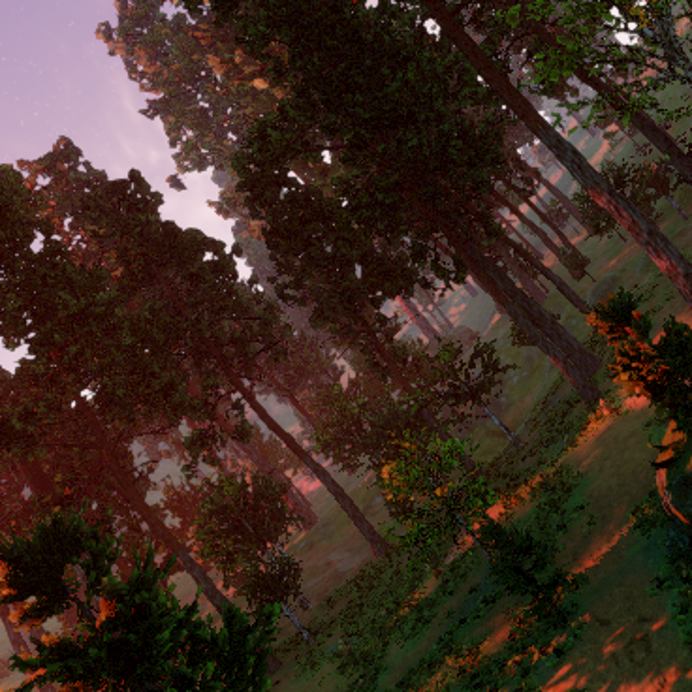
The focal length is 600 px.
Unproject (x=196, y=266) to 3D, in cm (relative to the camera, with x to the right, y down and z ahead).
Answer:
(-948, -538, 3994)

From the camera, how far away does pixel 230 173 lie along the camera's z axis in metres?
65.5

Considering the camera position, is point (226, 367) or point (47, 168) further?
point (47, 168)

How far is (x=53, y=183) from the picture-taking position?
58218mm

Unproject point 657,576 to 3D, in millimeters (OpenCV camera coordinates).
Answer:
(8143, 5926, 15701)

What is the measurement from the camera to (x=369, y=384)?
57.4 metres

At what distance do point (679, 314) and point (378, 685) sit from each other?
19581 mm

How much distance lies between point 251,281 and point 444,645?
29.2 m

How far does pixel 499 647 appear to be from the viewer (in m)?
19.3

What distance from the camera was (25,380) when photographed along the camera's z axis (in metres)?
35.9

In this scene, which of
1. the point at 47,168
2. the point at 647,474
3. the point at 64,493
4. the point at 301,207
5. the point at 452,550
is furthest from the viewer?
the point at 47,168

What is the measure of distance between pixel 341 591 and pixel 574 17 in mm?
33126

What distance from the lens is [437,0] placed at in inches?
1042

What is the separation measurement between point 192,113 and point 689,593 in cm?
6847

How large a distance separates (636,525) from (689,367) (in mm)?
6650

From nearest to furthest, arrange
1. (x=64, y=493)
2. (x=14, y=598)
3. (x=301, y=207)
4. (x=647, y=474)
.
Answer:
(x=14, y=598) → (x=647, y=474) → (x=64, y=493) → (x=301, y=207)

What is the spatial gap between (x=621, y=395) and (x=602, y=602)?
11392 mm

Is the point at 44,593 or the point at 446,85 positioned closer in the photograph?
the point at 44,593

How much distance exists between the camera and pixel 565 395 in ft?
106

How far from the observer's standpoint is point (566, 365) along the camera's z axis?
2793 centimetres

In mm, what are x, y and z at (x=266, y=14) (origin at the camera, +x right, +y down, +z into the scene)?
(-4190, -17524, 30396)

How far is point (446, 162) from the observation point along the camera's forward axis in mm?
26537

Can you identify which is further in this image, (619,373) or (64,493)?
(64,493)
